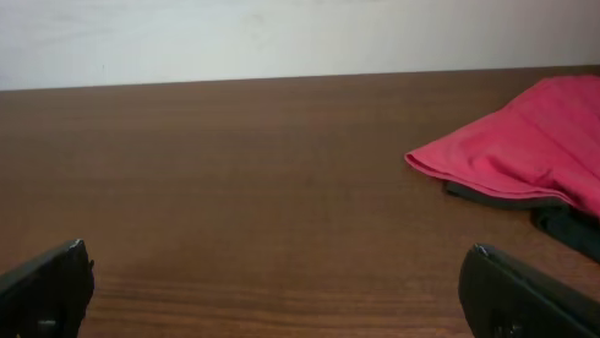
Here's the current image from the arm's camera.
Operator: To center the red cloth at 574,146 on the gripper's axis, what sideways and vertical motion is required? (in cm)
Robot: right by 29.9cm, down by 12.1cm
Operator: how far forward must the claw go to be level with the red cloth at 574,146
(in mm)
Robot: about 278mm
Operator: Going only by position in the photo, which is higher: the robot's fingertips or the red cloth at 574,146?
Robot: the red cloth at 574,146
